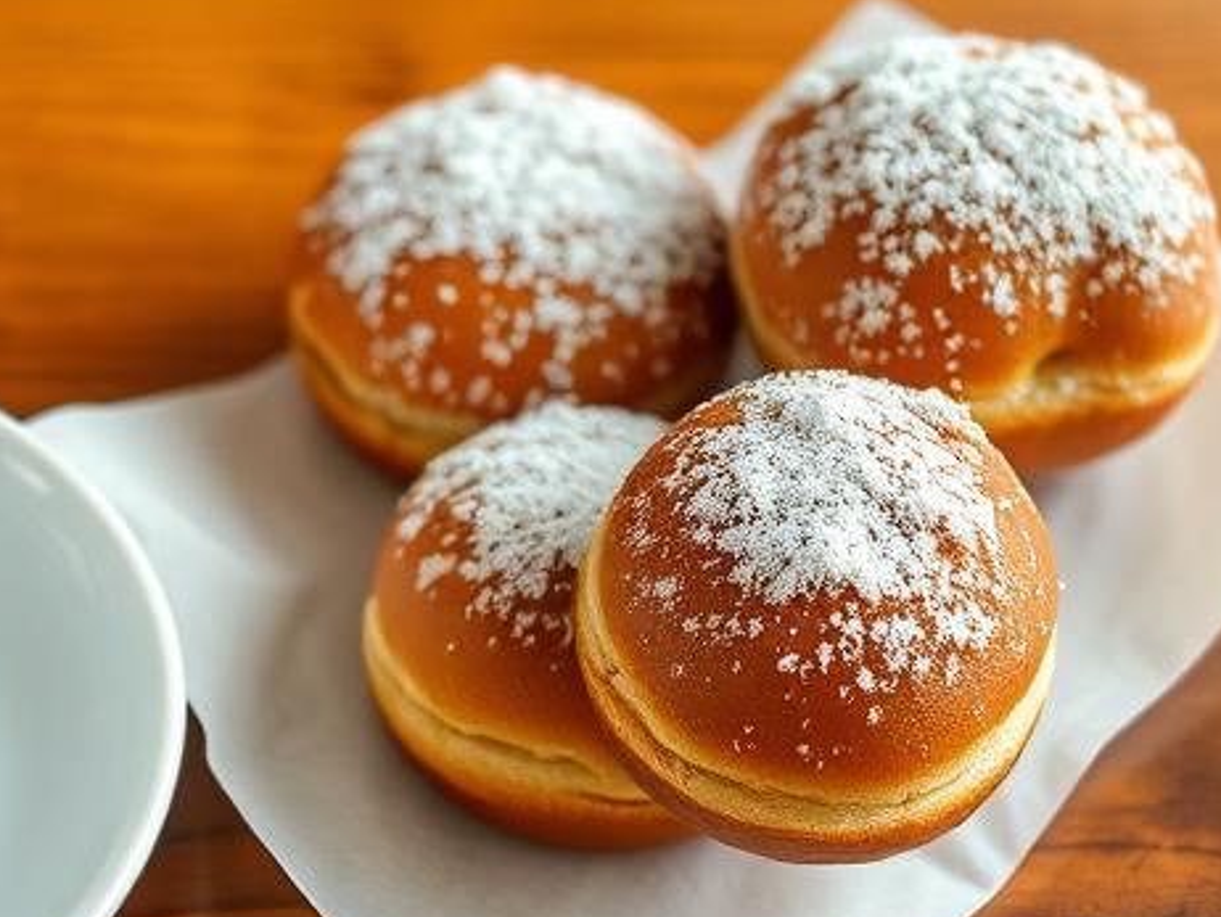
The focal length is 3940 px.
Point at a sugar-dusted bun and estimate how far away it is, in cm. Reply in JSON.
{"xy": [820, 614], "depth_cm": 52.9}
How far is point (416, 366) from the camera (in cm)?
60.5
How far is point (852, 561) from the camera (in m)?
0.530
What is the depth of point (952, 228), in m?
0.582
